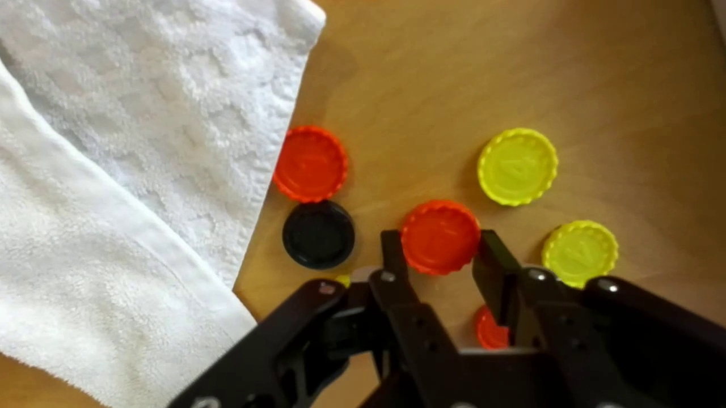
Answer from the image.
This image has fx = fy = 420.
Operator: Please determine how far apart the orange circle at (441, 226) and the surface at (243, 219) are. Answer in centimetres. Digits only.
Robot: 8.4
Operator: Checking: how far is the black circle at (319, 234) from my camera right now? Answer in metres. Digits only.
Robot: 0.181
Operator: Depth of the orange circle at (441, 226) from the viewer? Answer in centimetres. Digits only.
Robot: 17.2
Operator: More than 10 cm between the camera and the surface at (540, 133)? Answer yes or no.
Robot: yes
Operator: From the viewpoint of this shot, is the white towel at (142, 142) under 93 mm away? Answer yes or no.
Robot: no
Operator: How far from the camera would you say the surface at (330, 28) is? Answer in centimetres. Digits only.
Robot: 15.4
